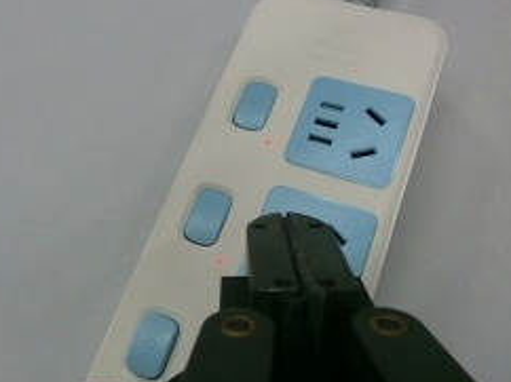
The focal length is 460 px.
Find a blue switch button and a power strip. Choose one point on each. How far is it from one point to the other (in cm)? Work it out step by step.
Blue switch button: pixel (153, 345), depth: about 13.5 cm
Power strip: pixel (305, 148), depth: about 14.8 cm
Offset across the image: about 7.6 cm
Depth offset = 14.8 - 13.5 = 1.3 cm
Distance = sqrt(offset across the image^2 + depth offset^2) = sqrt(7.6^2 + 1.3^2) = 7.7 cm
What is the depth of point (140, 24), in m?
0.215
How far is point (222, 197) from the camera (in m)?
0.147
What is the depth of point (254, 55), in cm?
16.3
